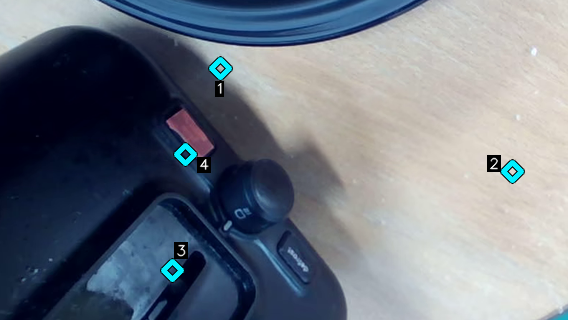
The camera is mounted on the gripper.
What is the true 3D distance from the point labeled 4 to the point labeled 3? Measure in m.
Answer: 0.053 m
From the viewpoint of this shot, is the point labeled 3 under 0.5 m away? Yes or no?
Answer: yes
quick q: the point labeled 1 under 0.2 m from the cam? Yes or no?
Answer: no
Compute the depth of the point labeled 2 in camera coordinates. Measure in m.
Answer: 0.251 m
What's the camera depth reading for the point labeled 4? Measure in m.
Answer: 0.244 m
